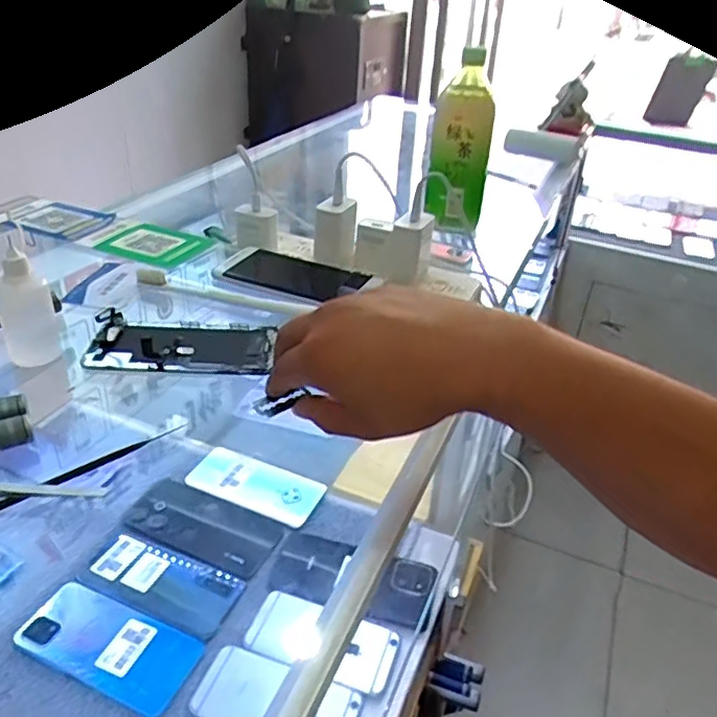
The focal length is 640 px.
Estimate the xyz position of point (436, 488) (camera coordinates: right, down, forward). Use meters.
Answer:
(0.090, 0.151, 0.741)

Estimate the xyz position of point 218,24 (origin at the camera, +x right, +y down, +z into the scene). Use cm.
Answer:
(-45.8, -109.6, 209.5)

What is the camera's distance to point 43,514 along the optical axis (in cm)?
68.3

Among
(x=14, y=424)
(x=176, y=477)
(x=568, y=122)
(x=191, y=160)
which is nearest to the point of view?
(x=14, y=424)

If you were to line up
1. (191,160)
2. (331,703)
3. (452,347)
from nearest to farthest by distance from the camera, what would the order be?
(452,347) → (331,703) → (191,160)

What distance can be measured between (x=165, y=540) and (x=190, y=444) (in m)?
0.139

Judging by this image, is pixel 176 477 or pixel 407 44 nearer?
pixel 176 477

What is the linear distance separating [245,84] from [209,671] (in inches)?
87.09

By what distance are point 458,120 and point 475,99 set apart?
0.099ft

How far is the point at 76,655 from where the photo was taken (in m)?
0.558

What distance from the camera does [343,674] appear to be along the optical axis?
1.843 ft

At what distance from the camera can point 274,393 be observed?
0.426 metres

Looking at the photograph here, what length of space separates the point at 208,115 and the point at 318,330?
2040 millimetres

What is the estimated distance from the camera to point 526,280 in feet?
4.370

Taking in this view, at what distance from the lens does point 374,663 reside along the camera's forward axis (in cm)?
55.7

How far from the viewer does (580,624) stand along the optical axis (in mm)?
1257

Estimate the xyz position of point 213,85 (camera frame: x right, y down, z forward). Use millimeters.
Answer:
(-491, -927, 2165)

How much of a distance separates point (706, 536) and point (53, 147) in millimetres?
1870

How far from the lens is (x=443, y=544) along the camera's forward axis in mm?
667

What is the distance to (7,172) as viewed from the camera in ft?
5.704

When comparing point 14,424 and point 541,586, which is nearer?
point 14,424

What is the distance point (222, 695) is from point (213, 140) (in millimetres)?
2023

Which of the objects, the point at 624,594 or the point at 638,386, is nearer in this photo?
the point at 638,386
